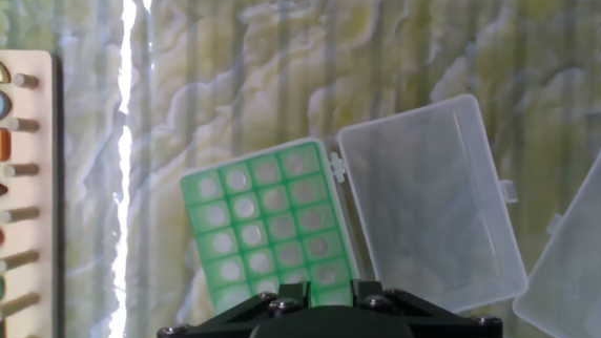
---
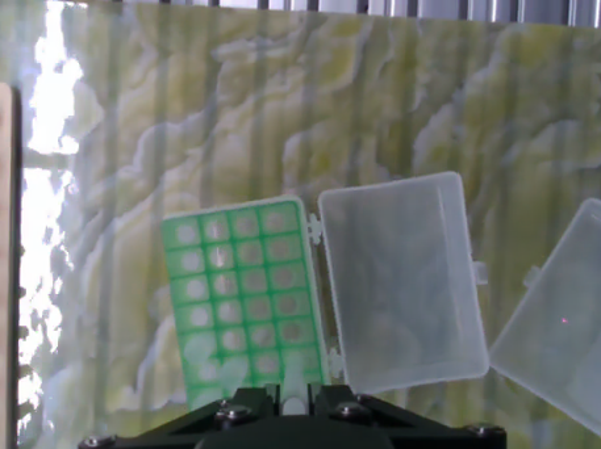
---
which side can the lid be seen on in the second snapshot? right
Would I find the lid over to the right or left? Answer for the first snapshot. right
